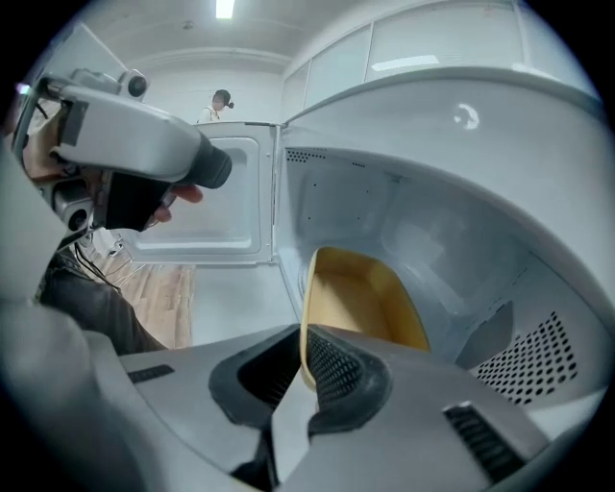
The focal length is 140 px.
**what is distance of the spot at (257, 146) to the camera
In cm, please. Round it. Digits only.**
16

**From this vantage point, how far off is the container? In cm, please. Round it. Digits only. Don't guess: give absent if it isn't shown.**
18

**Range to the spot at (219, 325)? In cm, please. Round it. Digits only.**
18

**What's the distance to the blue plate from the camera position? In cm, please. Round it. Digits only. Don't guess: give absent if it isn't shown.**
absent

